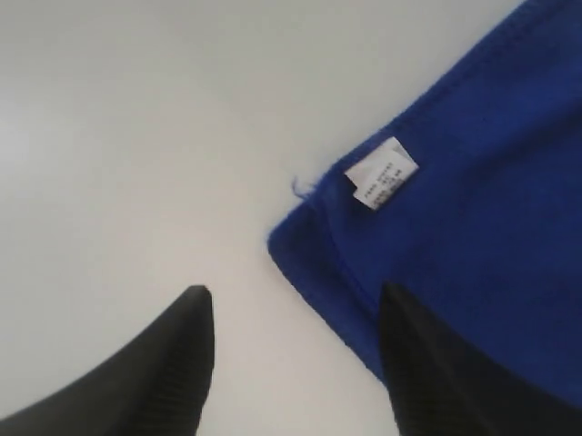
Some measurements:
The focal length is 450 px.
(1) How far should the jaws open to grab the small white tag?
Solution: roughly 0.020 m
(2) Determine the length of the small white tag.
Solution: roughly 0.030 m
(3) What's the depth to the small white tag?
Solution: roughly 0.198 m
